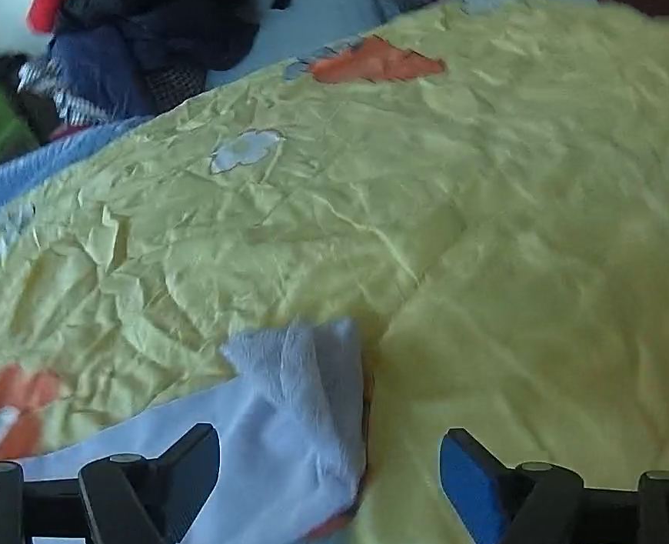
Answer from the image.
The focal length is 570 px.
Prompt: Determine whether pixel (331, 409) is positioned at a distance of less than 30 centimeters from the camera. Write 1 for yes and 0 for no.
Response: 1

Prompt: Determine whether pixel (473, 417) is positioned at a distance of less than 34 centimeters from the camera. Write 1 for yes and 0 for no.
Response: 1

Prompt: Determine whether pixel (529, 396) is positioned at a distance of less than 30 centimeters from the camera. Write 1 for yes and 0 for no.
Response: 1

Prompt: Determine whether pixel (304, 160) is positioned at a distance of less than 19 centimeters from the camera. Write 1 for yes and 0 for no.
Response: 0

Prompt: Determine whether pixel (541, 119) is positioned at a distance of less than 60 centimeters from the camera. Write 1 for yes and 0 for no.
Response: 1

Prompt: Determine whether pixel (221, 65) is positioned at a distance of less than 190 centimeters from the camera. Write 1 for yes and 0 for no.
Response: 1

